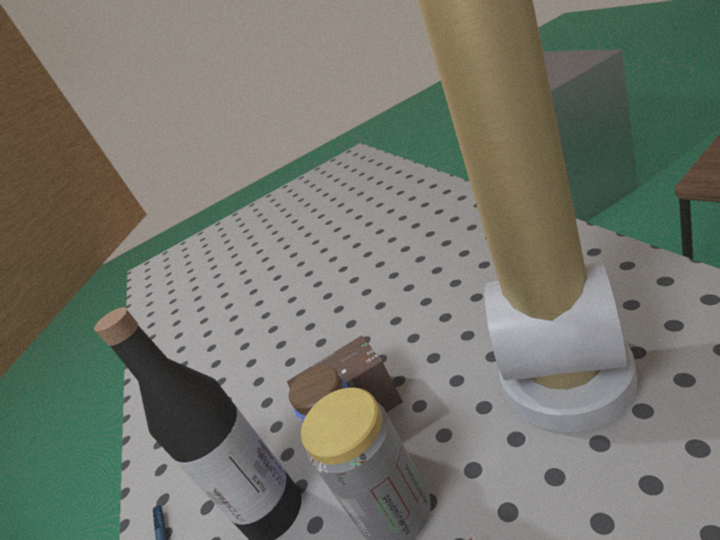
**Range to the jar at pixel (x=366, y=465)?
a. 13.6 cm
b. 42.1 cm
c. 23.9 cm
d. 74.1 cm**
b

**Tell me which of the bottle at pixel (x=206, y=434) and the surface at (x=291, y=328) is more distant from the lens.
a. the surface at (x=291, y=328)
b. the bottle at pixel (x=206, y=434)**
a

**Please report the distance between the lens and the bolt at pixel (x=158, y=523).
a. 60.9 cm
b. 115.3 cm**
a

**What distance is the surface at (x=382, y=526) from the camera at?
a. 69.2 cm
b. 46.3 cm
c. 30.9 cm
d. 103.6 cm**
b

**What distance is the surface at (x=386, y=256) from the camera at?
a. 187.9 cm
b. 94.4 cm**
b

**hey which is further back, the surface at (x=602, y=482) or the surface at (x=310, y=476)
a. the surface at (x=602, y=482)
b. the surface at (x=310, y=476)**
b

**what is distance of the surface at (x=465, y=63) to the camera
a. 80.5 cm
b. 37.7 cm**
b

